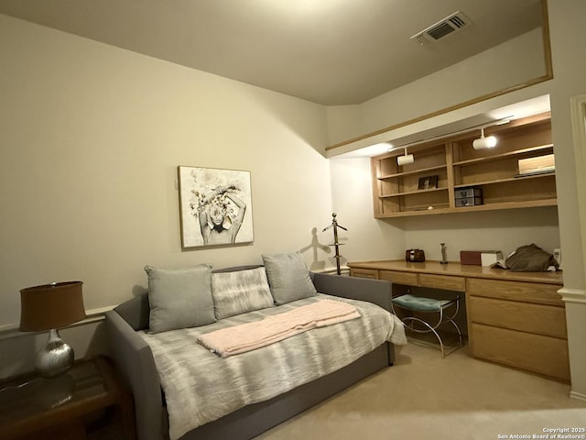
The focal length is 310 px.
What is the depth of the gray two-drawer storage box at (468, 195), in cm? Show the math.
Opposite edges: (454, 196), (482, 196)
Physical size ~ 28.2 cm
Size in the image = 482 - 454 = 28 px
Depth = focal length * physical size / size in the image = 310 * 28.2 / 28 = 312.2 cm
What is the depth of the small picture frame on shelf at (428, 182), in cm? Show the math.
Opposite edges: (417, 183), (438, 181)
Physical size ~ 23.7 cm
Size in the image = sqrt((438 - 417)**2 + (183 - 181)**2) = 21 px
Depth = focal length * physical size / size in the image = 310 * 23.7 / 21 = 349.9 cm
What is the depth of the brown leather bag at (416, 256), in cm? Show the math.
Opposite edges: (405, 255), (424, 255)
Physical size ~ 23.2 cm
Size in the image = 424 - 405 = 19 px
Depth = focal length * physical size / size in the image = 310 * 23.2 / 19 = 378.5 cm
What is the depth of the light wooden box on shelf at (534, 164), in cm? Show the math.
Opposite edges: (517, 167), (554, 162)
Physical size ~ 32.1 cm
Size in the image = sqrt((554 - 517)**2 + (167 - 162)**2) = 37 px
Depth = focal length * physical size / size in the image = 310 * 32.1 / 37 = 268.9 cm
